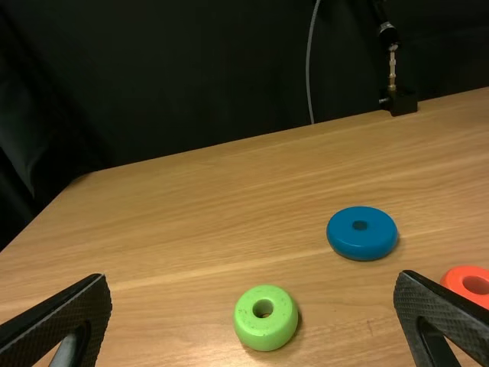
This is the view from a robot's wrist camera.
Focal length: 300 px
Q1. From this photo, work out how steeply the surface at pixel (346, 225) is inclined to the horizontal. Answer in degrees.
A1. roughly 2 deg

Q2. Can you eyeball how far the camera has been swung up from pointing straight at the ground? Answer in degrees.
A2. roughly 61 deg

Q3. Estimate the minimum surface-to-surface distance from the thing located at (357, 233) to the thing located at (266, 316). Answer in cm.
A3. roughly 7.1 cm

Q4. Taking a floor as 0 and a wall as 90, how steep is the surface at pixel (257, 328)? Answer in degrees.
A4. roughly 4 deg

